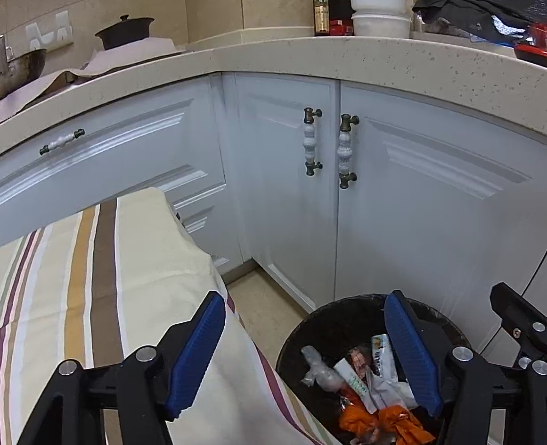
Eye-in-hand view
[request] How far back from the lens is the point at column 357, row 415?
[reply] 32.0 centimeters, roughly.
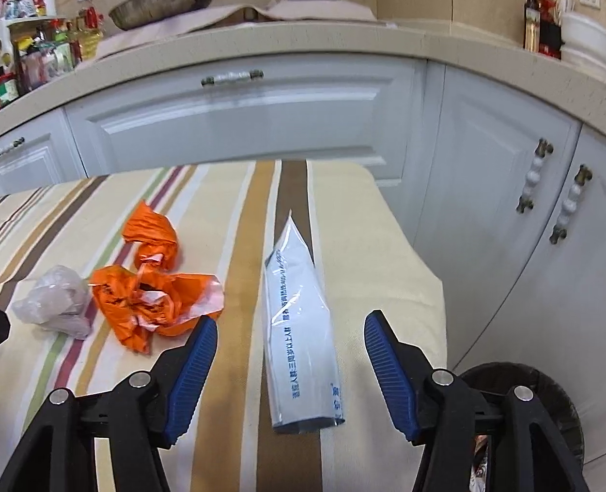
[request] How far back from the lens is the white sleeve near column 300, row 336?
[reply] 14.2 centimeters, roughly.
